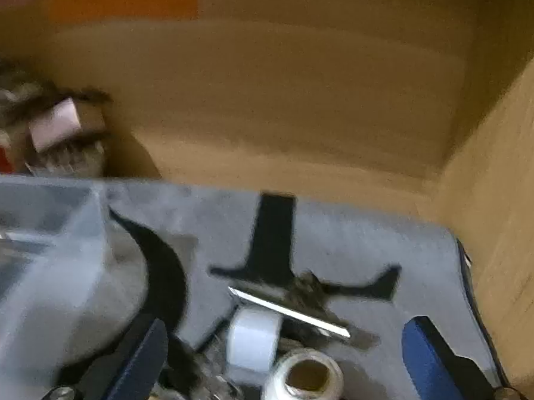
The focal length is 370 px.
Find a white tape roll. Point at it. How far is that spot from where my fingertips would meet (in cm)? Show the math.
Where the fingertips would meet: at (285, 330), depth ≈ 12.9 cm
White tape roll: at (254, 329), depth ≈ 23.0 cm
Ahead = object depth - fingertip depth = 23.0 - 12.9 = 10.1 cm
Right of the fingertips ≈ -1.9 cm
Down from the fingertips ≈ 2.8 cm
Straight-line distance = sqrt(ahead^2 + right^2 + down^2) = sqrt(10.1^2 + (-1.9)^2 + 2.8^2) = 10.7 cm
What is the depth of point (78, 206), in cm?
27.4
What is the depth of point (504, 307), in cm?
26.2
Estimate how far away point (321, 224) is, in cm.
38.5
